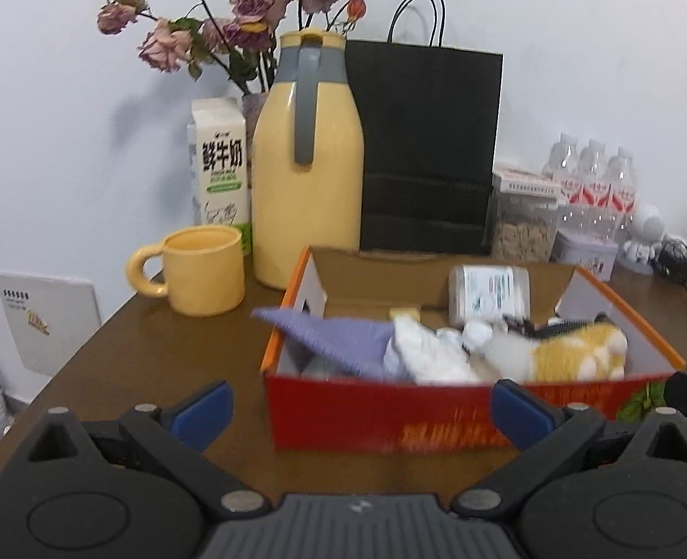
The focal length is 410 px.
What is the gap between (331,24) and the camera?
1.364ft

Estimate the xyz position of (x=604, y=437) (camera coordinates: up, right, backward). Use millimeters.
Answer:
(-38, 62, -77)

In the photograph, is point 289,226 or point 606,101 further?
point 606,101

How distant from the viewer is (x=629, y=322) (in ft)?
1.06

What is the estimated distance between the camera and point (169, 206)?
0.74 metres

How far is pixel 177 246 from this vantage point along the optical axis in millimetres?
457

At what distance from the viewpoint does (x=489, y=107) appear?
0.51 m

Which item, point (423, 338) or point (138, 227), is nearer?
point (423, 338)

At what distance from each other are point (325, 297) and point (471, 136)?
313mm

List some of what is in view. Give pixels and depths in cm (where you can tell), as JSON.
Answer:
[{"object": "yellow mug", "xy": [201, 270], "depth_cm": 41.3}, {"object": "purple cloth", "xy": [332, 335]}, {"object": "yellow thermos jug", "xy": [310, 159], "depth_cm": 41.9}, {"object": "black paper bag", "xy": [427, 149], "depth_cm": 55.9}, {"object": "brown table", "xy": [147, 354], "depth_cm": 36.1}, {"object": "milk carton", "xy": [218, 165], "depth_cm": 53.1}]

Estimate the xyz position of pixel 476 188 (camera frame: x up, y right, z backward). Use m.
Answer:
(0.135, 0.195, -0.563)

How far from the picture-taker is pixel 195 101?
0.51 meters

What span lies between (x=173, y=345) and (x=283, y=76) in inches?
12.57

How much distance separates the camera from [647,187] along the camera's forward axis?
635mm

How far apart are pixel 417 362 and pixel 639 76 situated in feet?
2.42

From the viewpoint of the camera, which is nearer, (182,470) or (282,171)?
(182,470)

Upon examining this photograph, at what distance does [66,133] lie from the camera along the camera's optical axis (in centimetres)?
69.3

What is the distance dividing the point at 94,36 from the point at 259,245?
629mm
